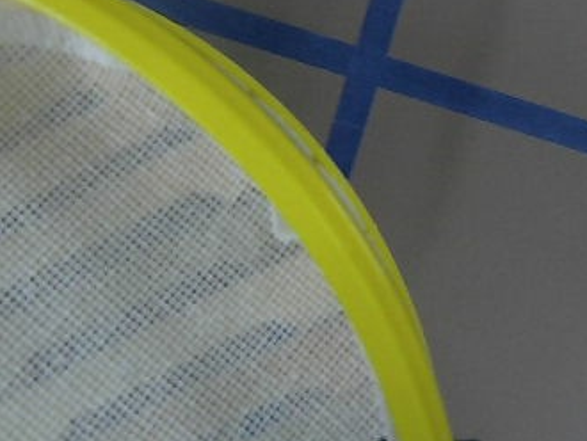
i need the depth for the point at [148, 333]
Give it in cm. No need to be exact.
18
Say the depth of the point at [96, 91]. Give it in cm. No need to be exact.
17
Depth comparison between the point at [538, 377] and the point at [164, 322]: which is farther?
point at [538, 377]
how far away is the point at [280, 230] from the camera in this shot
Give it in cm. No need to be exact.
16
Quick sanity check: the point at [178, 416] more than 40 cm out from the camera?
No.
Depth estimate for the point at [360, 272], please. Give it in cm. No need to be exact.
13
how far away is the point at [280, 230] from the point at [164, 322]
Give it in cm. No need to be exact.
3
